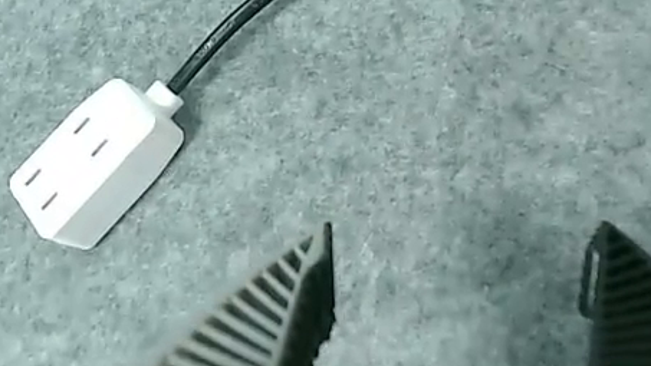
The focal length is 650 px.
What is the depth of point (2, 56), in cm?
24.9
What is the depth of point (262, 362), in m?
0.088
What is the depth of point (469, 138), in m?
0.178
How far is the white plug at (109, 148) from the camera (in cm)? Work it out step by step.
Real size ≈ 5.7 cm
Edges: (35, 229), (166, 88)
Apparent size = sqrt((166 - 35)^2 + (229 - 88)^2) = 192 px
Depth = focal length * real size / apparent size = 650 * 5.7 / 192 = 19.3 cm
